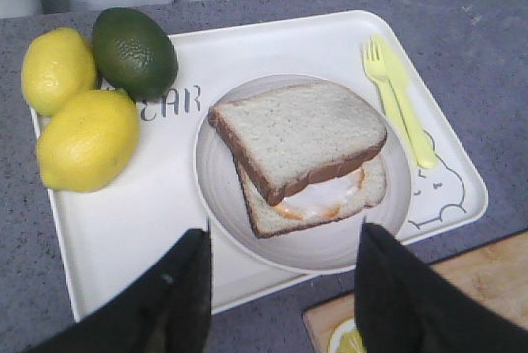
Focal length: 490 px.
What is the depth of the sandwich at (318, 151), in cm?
43.0
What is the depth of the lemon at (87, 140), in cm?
36.6
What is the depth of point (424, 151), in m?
0.488
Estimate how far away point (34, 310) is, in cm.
34.1
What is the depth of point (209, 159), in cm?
43.5
